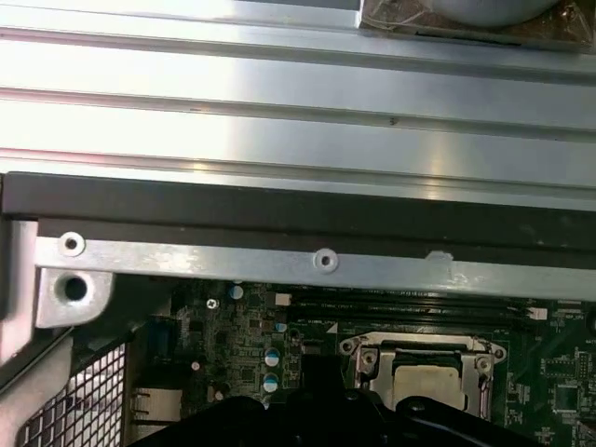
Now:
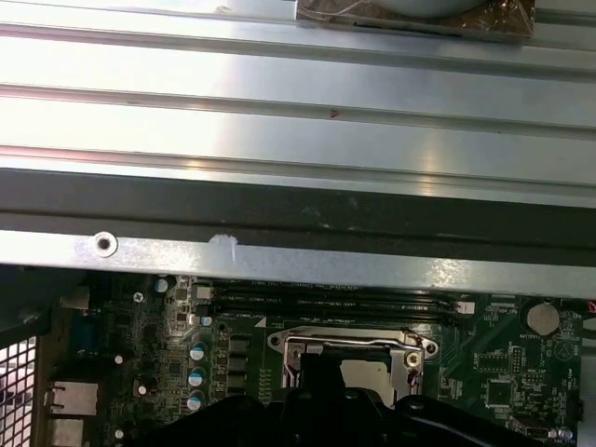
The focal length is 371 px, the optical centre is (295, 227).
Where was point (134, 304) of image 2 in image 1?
[207, 311]
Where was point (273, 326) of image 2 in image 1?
[344, 332]
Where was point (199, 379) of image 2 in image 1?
[274, 385]
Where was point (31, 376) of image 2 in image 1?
[121, 383]
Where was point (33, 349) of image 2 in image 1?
[122, 356]
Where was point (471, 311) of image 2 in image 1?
[544, 317]
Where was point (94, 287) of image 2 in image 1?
[174, 294]
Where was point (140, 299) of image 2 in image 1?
[213, 306]
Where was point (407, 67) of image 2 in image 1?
[467, 76]
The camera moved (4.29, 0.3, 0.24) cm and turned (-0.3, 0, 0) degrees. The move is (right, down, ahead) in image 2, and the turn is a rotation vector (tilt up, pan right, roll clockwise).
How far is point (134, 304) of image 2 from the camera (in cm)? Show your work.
Same point in image 1: (207, 311)
Lens distortion: small
Without the rotation = (207, 311) rotated by (0.3, 0, 0) degrees = (207, 309)
Disparity in x = 207 − 134 = 73 px
Pixels from centre = 207 − 295 = -88 px
Depth = (focal length × move right − pixels from centre × move ahead) ÷ disparity = (371 × 4.29 − (-88) × 0.24) ÷ 73 = (1591.59 − (-21.12)) ÷ 73 = 1612.71 ÷ 73 = 22.1 cm
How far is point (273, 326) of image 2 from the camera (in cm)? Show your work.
Same point in image 1: (344, 332)
Lens distortion: small
Without the rotation = (344, 332) rotated by (0.3, 0, 0) degrees = (344, 330)
Disparity in x = 344 − 273 = 71 px
Pixels from centre = 344 − 295 = 49 px
Depth = (focal length × move right − pixels from centre × move ahead) ÷ disparity = (371 × 4.29 − 49 × 0.24) ÷ 71 = (1591.59 − 11.76) ÷ 71 = 1579.83 ÷ 71 = 22.3 cm
